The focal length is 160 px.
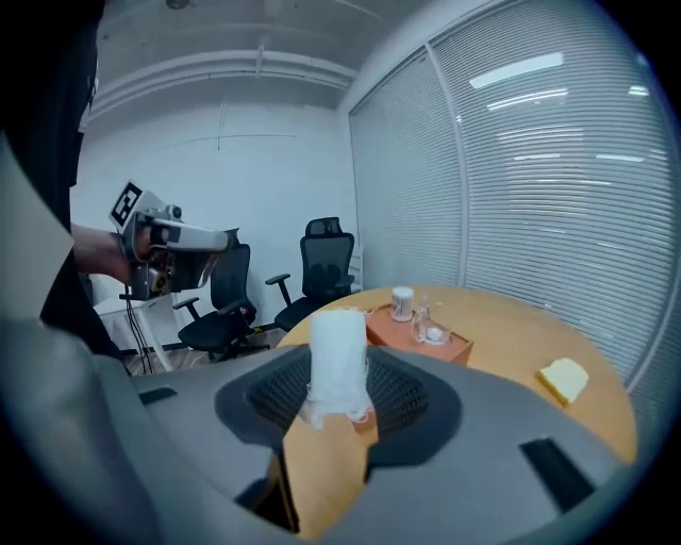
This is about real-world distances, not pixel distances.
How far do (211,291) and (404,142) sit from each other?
6.537 feet

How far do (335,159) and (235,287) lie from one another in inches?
65.85

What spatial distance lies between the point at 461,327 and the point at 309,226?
1.30m

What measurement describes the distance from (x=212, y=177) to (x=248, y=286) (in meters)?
1.16

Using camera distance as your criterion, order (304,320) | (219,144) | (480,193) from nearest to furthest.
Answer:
(304,320), (480,193), (219,144)

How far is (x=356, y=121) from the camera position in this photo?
50.87 inches

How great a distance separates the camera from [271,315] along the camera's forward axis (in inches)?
65.85

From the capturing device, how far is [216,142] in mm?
1100

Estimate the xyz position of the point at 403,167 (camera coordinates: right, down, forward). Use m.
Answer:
(0.450, -0.728, 0.999)

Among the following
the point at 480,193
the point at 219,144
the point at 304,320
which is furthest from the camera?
the point at 219,144

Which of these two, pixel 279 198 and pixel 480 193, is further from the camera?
pixel 279 198

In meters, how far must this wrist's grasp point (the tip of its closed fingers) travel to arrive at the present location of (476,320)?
0.57

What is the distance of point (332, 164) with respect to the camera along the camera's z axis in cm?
160.7

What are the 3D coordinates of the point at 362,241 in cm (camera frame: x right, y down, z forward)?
(22.0, -29.1, 165.0)

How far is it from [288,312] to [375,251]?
935 millimetres

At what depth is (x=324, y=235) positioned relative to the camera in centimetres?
135.4

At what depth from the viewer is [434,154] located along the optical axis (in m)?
0.77

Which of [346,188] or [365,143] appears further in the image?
[346,188]

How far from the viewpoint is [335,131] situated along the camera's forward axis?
5.093 ft

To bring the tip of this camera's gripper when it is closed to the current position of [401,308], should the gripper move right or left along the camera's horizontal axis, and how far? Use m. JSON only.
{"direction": "right", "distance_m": 0.154}

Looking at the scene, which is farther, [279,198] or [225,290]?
[279,198]

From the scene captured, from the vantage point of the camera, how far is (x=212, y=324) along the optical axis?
0.99 m

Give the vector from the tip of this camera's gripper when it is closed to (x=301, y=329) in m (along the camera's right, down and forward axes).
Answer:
(-0.120, 0.142, 0.383)

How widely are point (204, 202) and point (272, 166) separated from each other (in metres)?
0.76

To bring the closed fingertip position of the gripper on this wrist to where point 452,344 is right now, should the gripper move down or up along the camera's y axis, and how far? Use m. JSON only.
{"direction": "down", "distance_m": 0.098}

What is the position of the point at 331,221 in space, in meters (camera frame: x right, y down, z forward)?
(-0.083, -0.397, 1.322)

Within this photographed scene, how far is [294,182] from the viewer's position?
1.50m
